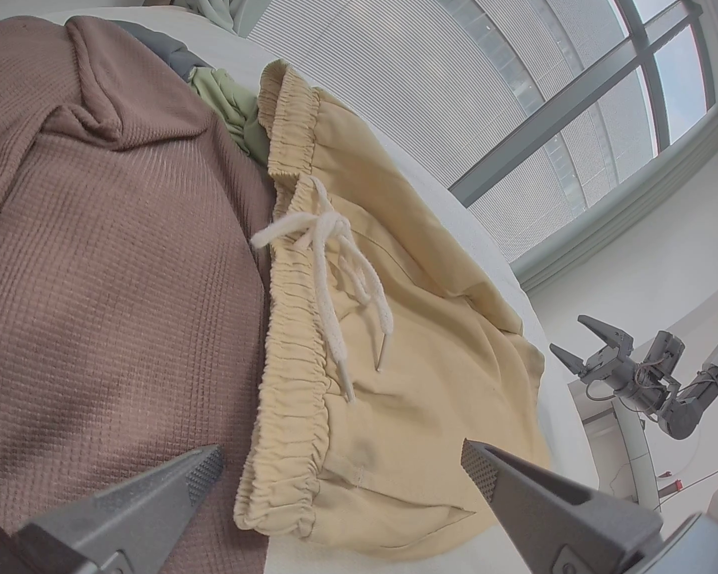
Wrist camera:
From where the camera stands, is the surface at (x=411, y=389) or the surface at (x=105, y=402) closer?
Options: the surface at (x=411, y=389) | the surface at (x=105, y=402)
the surface at (x=105, y=402)
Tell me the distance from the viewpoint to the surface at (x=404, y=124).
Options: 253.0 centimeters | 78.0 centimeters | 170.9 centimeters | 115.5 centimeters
115.5 centimeters
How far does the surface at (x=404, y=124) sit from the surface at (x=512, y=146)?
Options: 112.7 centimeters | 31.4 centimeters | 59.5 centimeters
59.5 centimeters
